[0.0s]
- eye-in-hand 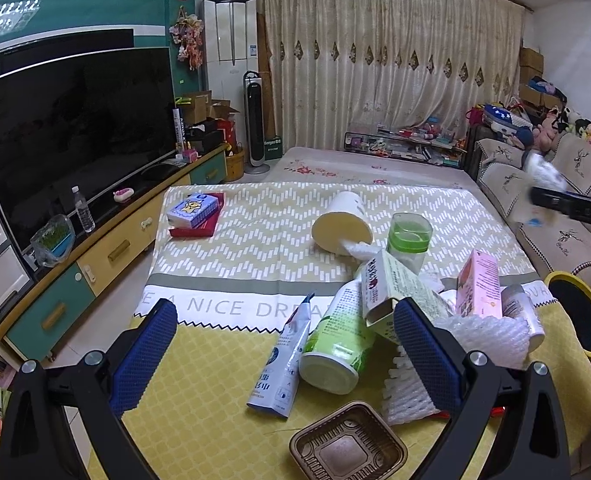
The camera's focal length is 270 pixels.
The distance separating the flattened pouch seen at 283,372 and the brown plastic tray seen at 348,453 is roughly 9.3 centimeters.
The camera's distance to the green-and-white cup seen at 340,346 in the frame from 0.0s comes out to 18.8 centimeters.
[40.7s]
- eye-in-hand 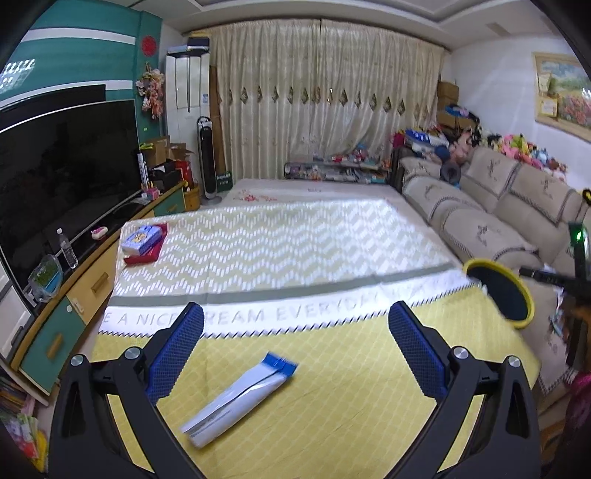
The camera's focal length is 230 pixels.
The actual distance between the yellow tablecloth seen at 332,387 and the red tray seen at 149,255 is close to 36.0 centimeters.
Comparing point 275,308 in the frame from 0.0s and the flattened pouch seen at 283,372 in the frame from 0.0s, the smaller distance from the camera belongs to the flattened pouch seen at 283,372 in the frame from 0.0s.
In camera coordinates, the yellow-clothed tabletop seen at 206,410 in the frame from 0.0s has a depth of 18.7 centimeters.
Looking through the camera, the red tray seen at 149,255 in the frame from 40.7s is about 35.1 centimeters away.
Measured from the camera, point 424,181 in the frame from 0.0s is 192.0 centimeters away.
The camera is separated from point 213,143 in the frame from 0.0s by 194.7 centimeters.
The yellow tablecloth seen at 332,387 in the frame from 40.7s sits 19.6 centimeters from the camera.
